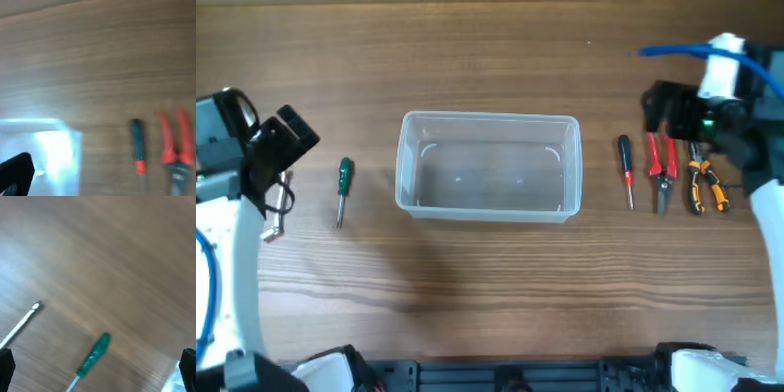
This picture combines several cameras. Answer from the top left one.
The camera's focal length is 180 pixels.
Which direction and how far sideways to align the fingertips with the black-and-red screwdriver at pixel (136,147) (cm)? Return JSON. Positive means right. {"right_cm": 3}
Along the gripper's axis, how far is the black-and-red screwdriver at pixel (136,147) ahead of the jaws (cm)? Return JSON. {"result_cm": 19}
